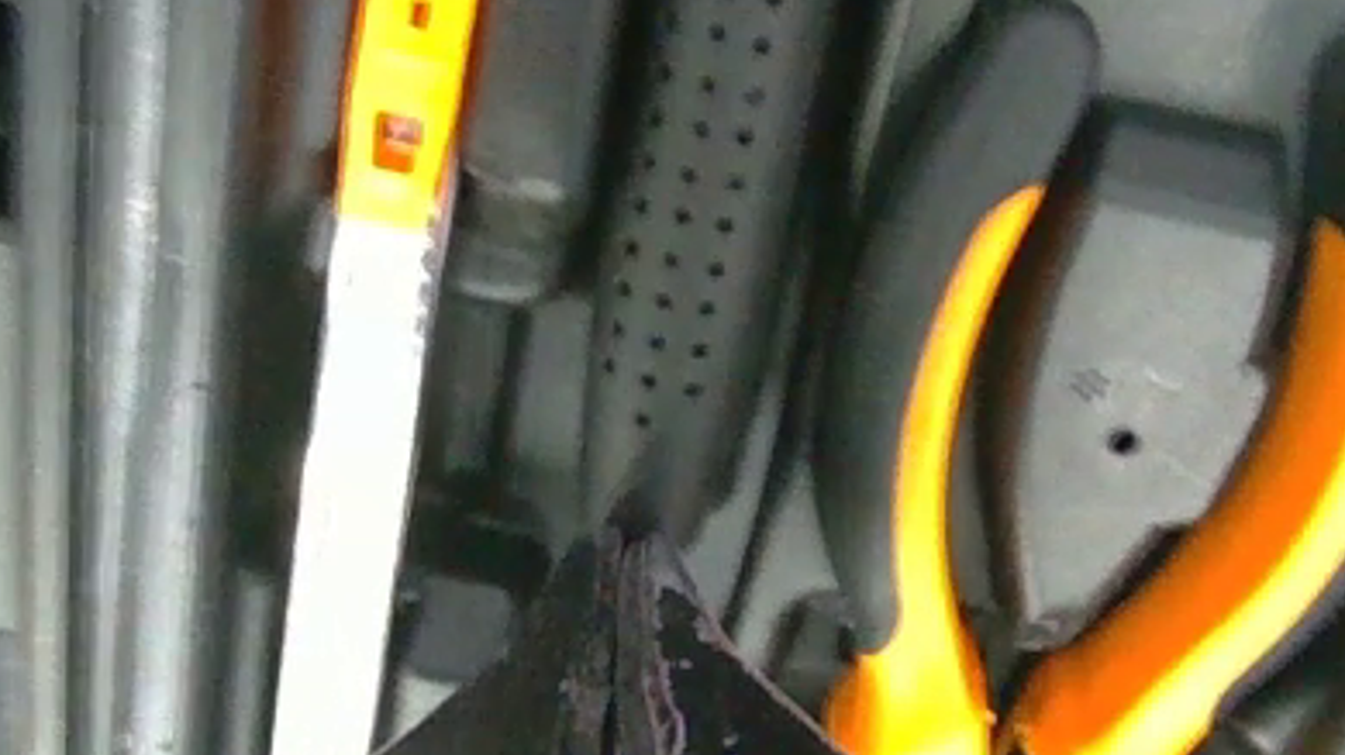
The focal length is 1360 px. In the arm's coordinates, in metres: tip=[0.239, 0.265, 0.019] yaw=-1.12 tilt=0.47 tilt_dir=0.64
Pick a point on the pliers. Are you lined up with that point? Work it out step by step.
Pliers: pixel (1167, 553)
Going straight down, the gripper lands at: (619, 563)
Error right in the picture ~ 0.061 m
Error up in the picture ~ 0.000 m
Picture right, in the arm's axes = (cos(yaw), sin(yaw)) = (cos(-1.12), sin(-1.12)) = (0.436, -0.900)
Picture up, in the arm's axes = (-sin(yaw), cos(yaw)) = (0.900, 0.436)
Move = error right * picture right + error up * picture up = 0.061 * (0.436, -0.900) + 0.000 * (0.900, 0.436) = (0.027, -0.055) m
Goal = tip + move = (0.239, 0.265) + (0.027, -0.055) = (0.266, 0.210) m
Distance to move = sqrt(0.027**2 + (-0.055)**2) = 0.061 m
Lined up (within 0.02 m)? 0.061 >= 0.02, so no
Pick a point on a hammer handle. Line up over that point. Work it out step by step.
Hammer handle: pixel (719, 70)
Going straight down, the gripper lands at: (619, 563)
Error right in the picture ~ 0.010 m
Error up in the picture ~ 0.055 m
Picture right, in the arm's axes = (cos(yaw), sin(yaw)) = (cos(-1.12), sin(-1.12)) = (0.436, -0.900)
Picture up, in the arm's axes = (-sin(yaw), cos(yaw)) = (0.900, 0.436)
Move = error right * picture right + error up * picture up = 0.010 * (0.436, -0.900) + 0.055 * (0.900, 0.436) = (0.054, 0.015) m
Goal = tip + move = (0.239, 0.265) + (0.054, 0.015) = (0.293, 0.280) m
Distance to move = sqrt(0.054**2 + 0.015**2) = 0.056 m
Already lined up (within 0.02 m)? 0.056 >= 0.02, so no
